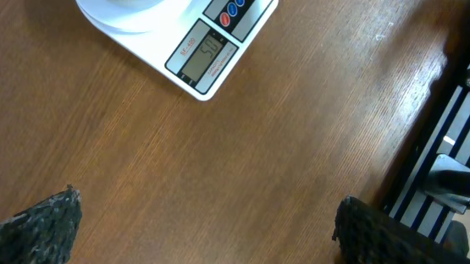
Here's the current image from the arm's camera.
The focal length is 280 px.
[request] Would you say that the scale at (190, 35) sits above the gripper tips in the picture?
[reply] Yes.
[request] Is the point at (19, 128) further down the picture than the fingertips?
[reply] No.
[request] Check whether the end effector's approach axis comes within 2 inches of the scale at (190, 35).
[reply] Yes.
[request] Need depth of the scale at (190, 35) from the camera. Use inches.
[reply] 12.0 inches.
